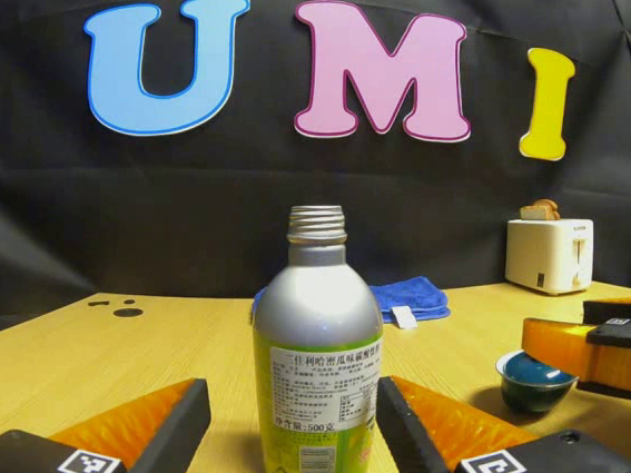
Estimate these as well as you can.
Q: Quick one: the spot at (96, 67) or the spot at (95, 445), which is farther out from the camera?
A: The spot at (96, 67).
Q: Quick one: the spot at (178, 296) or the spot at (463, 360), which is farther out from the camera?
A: The spot at (178, 296).
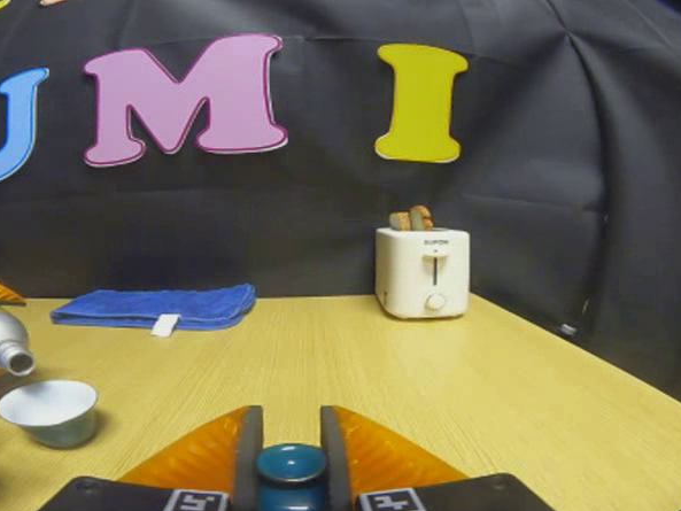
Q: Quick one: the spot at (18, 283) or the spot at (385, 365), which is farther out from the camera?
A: The spot at (18, 283).
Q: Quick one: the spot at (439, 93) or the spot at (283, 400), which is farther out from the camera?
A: The spot at (439, 93).
